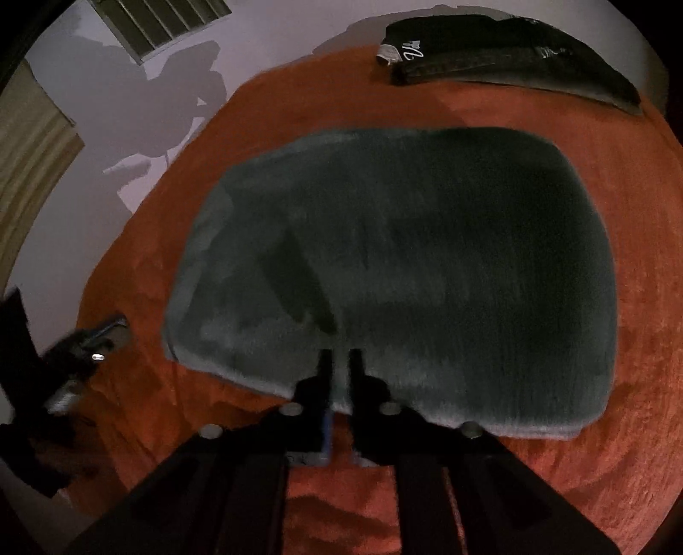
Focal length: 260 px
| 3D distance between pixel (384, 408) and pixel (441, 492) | 40 mm |
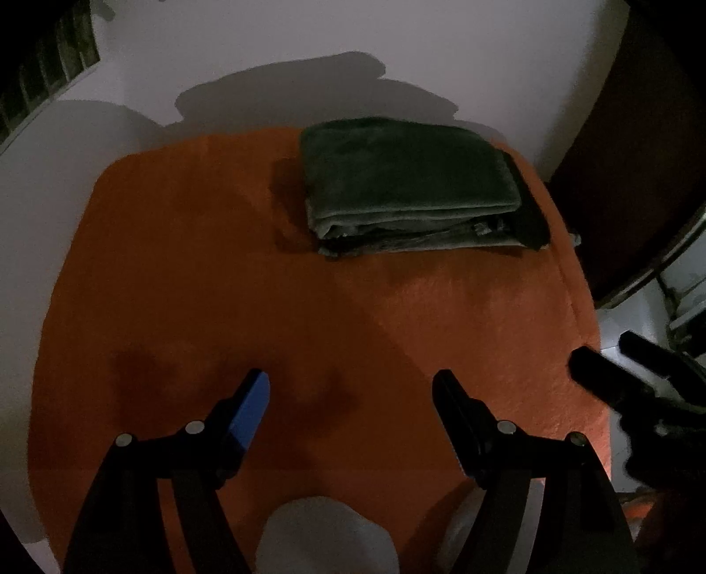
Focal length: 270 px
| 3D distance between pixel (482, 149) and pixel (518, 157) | 506 mm |
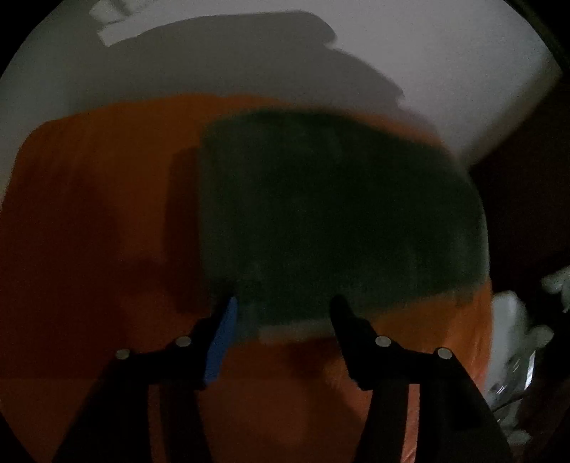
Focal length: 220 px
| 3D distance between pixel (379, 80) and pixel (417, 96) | 145 mm |
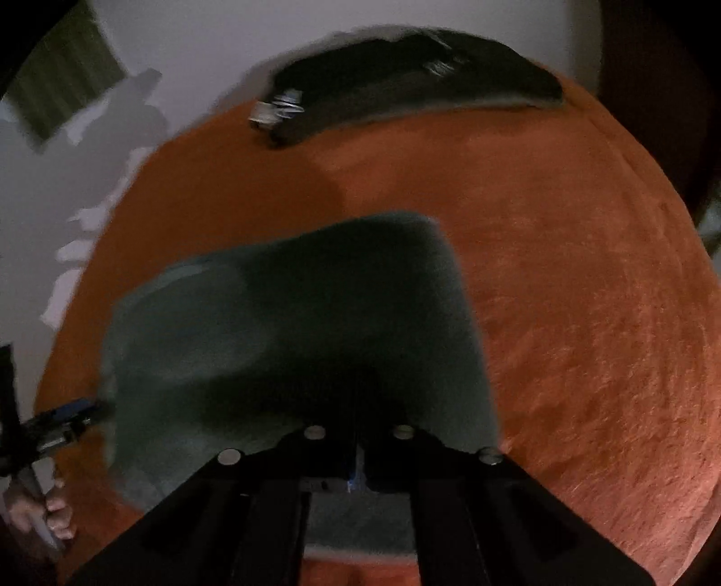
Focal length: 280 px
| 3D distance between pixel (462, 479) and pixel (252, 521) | 53 mm |
